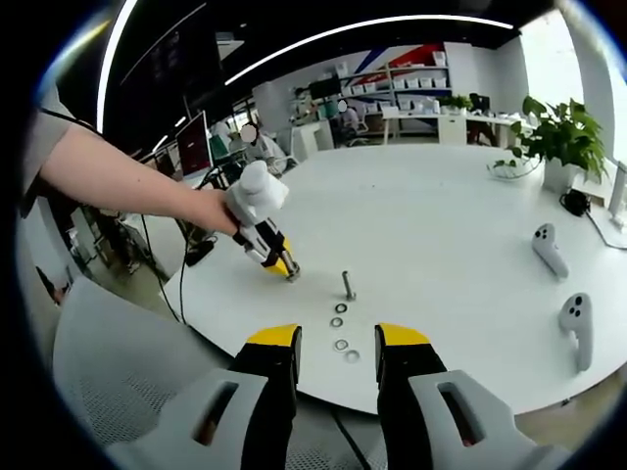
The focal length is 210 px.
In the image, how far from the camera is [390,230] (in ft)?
1.46

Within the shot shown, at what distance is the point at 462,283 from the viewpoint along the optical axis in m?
0.29

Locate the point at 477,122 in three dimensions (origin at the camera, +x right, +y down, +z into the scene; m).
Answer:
(2.679, -2.032, 2.649)

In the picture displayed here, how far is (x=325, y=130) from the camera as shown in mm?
3721

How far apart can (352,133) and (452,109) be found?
2266 mm

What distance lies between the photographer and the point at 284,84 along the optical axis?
4.74 metres

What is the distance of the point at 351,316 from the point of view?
0.30m

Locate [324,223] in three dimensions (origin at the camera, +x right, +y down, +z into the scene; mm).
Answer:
(-14, -28, 532)

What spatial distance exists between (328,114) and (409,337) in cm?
446.6

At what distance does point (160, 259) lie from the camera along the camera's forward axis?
1.64m

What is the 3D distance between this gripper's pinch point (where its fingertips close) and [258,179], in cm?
19.4

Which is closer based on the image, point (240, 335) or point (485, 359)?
point (485, 359)

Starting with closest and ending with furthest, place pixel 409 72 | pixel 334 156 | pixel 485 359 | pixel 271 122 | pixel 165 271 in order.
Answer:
pixel 485 359 < pixel 334 156 < pixel 165 271 < pixel 409 72 < pixel 271 122

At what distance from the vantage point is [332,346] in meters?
0.26

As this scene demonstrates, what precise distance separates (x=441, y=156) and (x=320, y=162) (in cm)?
60.6

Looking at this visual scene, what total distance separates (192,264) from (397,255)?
1.843 ft

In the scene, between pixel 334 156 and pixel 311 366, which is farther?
pixel 334 156

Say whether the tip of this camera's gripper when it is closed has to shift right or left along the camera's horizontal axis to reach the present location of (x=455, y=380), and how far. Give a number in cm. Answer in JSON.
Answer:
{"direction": "right", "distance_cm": 3.3}

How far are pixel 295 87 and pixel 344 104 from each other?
1.65 meters

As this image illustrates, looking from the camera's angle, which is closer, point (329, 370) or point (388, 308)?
point (329, 370)

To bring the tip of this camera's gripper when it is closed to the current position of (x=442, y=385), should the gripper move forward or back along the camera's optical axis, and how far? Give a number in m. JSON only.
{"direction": "back", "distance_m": 0.077}

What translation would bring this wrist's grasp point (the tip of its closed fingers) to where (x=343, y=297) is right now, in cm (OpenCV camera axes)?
(1.1, 4.8, 20.4)

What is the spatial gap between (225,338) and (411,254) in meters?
0.38

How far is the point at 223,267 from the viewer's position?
0.48 meters

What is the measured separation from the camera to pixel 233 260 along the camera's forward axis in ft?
1.60

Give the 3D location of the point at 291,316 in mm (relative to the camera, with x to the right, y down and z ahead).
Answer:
(-64, 136, 320)

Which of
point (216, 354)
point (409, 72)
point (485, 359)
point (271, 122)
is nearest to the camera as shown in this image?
point (485, 359)
